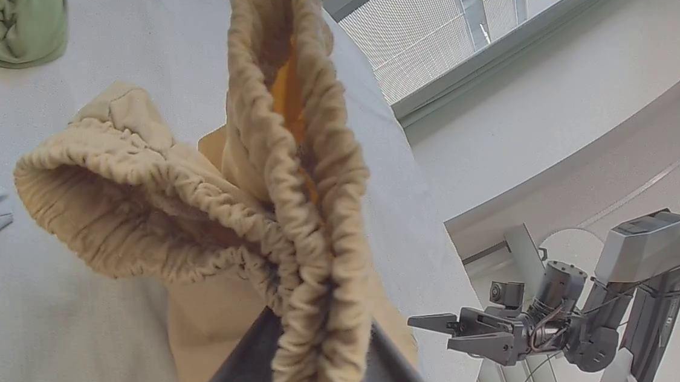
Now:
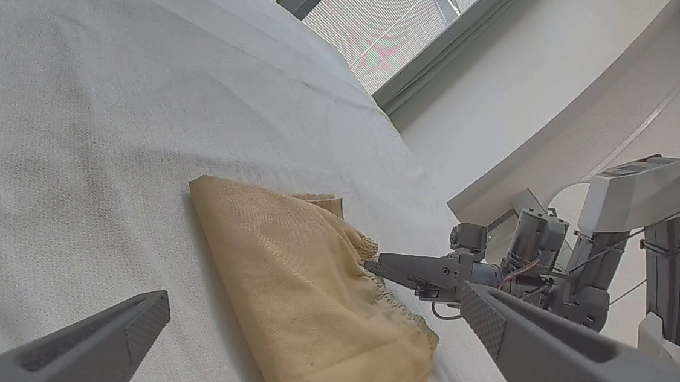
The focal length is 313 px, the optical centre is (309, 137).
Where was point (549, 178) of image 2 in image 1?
[547, 219]
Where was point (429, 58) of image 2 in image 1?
[452, 80]
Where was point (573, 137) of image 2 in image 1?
[577, 181]
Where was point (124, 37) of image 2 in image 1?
[196, 22]
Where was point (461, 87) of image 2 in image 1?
[478, 113]
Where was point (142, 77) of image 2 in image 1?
[210, 61]
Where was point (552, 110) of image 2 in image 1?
[561, 151]
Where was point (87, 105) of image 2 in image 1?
[168, 80]
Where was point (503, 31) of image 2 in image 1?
[528, 66]
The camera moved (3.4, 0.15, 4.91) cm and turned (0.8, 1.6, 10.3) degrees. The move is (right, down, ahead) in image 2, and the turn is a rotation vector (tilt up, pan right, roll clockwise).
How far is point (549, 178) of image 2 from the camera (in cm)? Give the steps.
Same point in image 1: (547, 219)
Lens distortion: too large to triangulate
Depth ~ 209.5 cm
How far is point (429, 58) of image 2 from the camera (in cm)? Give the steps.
Same point in image 1: (452, 80)
Lens distortion: too large to triangulate
Depth ~ 196.4 cm
